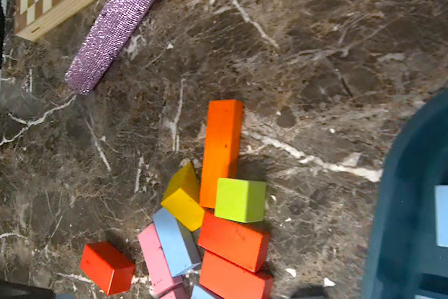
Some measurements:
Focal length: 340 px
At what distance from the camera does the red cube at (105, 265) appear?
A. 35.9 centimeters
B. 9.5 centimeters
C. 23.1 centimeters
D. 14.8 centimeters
A
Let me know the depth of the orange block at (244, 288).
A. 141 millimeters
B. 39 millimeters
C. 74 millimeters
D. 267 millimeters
D
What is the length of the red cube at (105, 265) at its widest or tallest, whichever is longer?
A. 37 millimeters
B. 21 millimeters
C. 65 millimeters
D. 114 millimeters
C
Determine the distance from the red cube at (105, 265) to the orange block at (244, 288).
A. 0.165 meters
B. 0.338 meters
A
